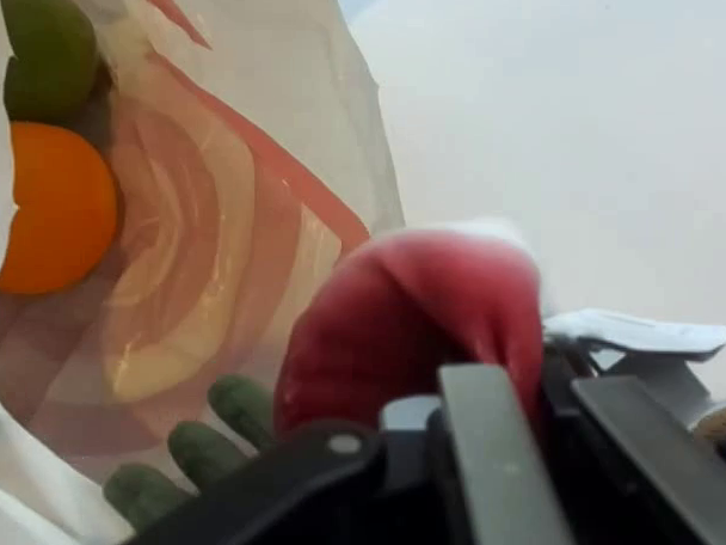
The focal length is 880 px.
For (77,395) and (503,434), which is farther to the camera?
(77,395)

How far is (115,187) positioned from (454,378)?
321 millimetres

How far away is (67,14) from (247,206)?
12.2 cm

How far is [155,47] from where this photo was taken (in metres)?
0.408

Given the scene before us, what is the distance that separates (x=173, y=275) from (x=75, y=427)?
3.29 inches

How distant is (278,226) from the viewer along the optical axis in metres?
0.402

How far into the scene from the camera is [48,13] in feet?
1.295

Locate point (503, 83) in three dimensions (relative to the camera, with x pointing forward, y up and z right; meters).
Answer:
(0.404, 0.087, 0.064)

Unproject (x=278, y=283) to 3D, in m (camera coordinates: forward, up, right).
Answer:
(0.398, -0.005, -0.038)

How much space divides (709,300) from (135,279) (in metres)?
0.255

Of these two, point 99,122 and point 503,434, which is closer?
point 503,434

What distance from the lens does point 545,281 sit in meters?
0.384

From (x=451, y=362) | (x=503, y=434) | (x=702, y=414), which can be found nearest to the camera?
(x=503, y=434)

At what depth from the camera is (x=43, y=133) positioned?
15.25 inches

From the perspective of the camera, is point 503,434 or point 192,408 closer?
point 503,434

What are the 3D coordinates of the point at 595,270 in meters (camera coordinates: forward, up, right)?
(0.381, 0.001, 0.100)

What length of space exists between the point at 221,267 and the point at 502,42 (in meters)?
0.167

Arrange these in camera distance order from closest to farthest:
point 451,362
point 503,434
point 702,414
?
1. point 503,434
2. point 451,362
3. point 702,414

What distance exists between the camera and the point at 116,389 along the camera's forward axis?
0.403 m

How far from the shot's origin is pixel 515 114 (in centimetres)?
40.1

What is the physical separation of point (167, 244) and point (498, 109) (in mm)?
166

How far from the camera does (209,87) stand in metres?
0.403

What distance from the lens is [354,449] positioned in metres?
0.115
